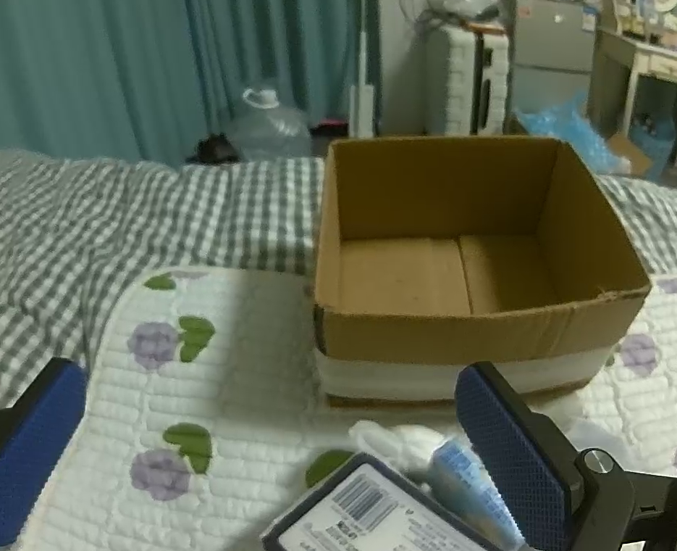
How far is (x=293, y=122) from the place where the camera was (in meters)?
1.605

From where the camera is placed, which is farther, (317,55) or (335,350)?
(317,55)

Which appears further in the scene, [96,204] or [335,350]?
[96,204]

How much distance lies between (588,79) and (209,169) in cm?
178.2

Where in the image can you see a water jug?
(271,127)

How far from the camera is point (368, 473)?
236 mm

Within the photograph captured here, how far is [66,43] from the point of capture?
39.22 inches

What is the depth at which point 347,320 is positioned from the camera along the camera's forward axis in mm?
244

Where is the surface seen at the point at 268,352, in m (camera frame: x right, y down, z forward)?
(-0.054, 0.062, 0.350)

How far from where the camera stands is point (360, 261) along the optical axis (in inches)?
16.71

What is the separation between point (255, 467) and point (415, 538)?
12.9 cm

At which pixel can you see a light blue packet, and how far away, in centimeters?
(467, 483), 21.7 centimeters

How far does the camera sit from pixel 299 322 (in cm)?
37.4

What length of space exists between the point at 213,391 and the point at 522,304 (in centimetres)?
27.0

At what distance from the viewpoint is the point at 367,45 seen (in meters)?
1.951

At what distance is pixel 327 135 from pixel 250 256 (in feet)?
6.394

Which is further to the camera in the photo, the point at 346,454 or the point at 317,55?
the point at 317,55

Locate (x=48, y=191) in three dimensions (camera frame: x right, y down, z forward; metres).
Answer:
(-0.413, -0.116, 0.534)

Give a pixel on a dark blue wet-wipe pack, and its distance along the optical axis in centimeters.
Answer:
(387,548), 19.9 centimeters

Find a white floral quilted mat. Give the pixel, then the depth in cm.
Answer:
(199, 403), 31.7 cm

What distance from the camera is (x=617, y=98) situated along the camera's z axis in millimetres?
1745
